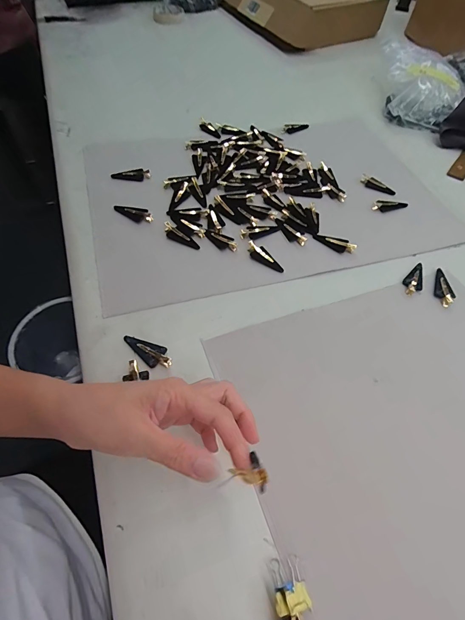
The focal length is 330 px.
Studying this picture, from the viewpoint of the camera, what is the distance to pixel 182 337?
1.300 ft

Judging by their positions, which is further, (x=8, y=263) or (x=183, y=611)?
(x=8, y=263)

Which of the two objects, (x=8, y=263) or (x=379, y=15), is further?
(x=8, y=263)

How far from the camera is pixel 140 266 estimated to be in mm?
439

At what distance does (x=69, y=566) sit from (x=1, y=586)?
73 mm

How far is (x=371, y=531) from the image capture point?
0.38m

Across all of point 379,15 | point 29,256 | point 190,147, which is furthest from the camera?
point 29,256

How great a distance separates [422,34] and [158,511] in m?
1.21

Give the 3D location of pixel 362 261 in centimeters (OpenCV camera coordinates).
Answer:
(18.4, -6.8, 47.3)

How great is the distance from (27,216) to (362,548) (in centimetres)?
157.1

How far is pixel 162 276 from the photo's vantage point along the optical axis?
0.43m

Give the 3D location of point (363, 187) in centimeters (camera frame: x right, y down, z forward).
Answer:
(22.6, -21.1, 57.6)

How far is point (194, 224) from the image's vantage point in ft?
1.61

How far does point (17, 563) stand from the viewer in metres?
0.32

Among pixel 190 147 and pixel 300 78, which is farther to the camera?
pixel 300 78

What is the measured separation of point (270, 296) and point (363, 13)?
89.5 centimetres

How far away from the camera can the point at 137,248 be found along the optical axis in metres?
0.46

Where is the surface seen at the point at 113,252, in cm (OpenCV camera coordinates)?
(-16.0, -7.7, 44.8)

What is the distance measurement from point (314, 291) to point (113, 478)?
308mm

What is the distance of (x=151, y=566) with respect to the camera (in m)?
0.27

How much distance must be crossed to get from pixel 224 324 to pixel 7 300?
4.230ft

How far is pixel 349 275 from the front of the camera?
1.501 ft

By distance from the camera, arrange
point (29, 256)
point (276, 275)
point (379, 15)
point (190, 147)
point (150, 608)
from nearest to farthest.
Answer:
point (150, 608) → point (276, 275) → point (190, 147) → point (379, 15) → point (29, 256)
